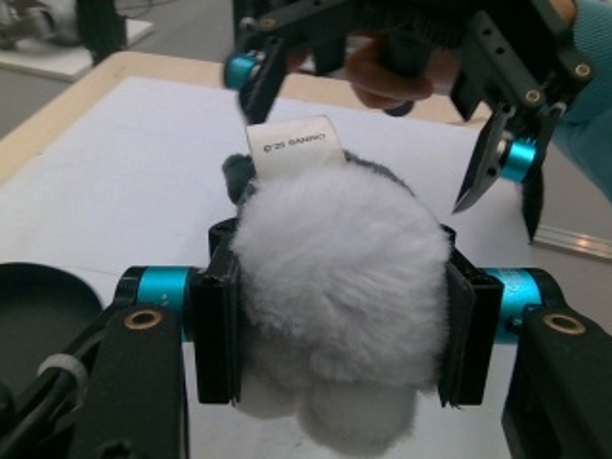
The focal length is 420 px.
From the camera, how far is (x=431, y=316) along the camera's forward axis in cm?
8.4

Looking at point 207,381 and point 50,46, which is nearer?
point 207,381

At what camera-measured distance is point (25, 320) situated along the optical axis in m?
0.291

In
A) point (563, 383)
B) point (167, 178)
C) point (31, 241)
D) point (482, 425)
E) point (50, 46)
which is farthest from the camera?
point (50, 46)

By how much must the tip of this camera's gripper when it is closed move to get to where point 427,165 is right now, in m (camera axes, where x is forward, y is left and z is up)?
(0.354, -0.130, 0.079)

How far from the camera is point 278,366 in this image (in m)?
0.086

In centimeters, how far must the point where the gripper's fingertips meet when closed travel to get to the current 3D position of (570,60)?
13.5

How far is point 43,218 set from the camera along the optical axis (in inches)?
14.34

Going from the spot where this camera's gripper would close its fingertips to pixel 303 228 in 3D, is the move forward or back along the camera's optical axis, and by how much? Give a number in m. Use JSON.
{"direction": "back", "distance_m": 0.027}

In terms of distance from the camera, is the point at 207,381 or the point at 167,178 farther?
the point at 167,178

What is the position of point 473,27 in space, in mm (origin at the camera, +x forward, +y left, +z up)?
(172, -68, 83)

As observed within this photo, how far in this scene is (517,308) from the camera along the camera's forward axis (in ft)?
0.269

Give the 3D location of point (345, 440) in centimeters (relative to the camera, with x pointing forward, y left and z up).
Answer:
(8.7, -0.8, -4.4)

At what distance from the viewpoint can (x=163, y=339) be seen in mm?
63

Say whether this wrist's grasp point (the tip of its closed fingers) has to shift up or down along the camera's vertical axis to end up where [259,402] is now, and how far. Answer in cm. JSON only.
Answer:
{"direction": "down", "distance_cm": 3.0}

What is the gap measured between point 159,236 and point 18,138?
268mm

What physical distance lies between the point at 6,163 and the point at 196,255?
10.71 inches

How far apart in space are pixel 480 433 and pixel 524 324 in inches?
9.41

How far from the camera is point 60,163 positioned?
42.0 cm

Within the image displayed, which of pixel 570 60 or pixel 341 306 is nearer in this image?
pixel 341 306

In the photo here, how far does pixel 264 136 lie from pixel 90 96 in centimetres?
52.1

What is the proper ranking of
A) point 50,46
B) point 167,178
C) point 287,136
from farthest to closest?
point 50,46, point 167,178, point 287,136

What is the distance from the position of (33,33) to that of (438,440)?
2.393 metres

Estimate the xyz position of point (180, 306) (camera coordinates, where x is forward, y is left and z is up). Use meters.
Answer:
(0.079, 0.024, -0.015)

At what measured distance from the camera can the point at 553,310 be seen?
0.237ft

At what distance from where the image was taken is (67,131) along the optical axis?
18.15 inches
